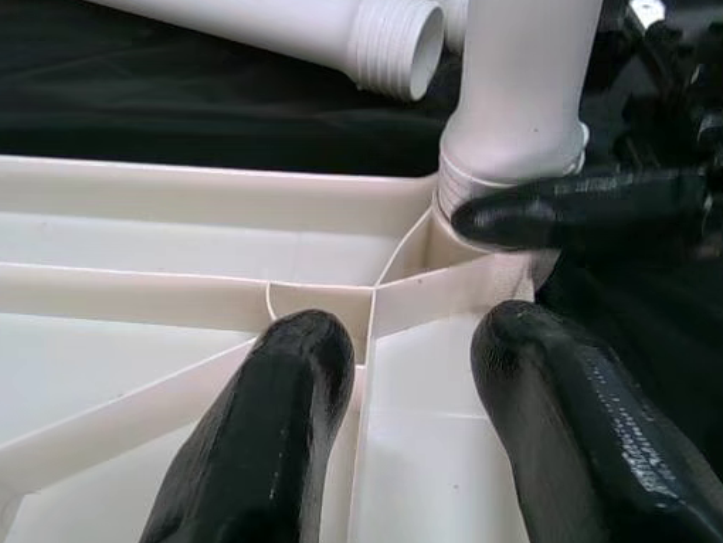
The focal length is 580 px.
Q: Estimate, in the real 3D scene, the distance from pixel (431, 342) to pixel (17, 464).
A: 12.5 cm
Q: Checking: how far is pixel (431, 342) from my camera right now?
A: 18.4 cm
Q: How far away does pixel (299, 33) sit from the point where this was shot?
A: 25.6 cm
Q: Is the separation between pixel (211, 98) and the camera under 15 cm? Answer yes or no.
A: No
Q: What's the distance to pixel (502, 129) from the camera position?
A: 16.5 cm
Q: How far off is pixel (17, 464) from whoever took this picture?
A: 16.0 cm
